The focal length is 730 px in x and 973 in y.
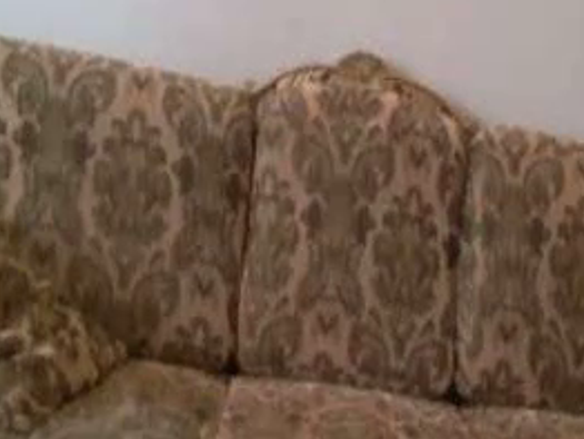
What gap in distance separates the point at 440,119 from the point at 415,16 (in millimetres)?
313

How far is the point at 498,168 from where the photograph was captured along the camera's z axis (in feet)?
5.828

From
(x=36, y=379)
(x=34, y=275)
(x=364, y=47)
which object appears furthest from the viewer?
(x=364, y=47)

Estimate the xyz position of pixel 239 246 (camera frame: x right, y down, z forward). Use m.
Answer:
(-0.122, 0.050, 1.786)

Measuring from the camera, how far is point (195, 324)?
5.754ft

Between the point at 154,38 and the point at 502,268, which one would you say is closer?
the point at 502,268

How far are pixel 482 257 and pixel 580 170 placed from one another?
0.300 meters

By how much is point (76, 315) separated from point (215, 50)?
0.716 metres

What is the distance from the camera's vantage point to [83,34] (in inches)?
80.23

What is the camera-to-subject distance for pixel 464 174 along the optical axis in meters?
1.796

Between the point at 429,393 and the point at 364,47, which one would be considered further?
the point at 364,47

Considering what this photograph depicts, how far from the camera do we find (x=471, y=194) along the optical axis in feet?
5.859

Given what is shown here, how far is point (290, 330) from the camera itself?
1.756 meters

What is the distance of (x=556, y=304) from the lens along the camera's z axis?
172.6cm

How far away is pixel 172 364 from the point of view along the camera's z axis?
5.723 ft

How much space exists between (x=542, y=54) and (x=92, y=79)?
47.55 inches

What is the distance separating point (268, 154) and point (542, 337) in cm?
75.6

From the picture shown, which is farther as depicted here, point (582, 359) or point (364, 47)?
point (364, 47)

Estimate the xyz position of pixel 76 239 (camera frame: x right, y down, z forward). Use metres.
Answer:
(-0.495, 0.038, 1.754)

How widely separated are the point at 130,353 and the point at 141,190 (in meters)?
0.289

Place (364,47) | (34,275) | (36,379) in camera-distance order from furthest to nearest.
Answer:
(364,47)
(34,275)
(36,379)

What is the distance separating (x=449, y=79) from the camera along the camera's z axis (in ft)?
6.672

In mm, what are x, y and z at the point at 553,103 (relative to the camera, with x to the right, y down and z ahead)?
(755, -251, 2029)
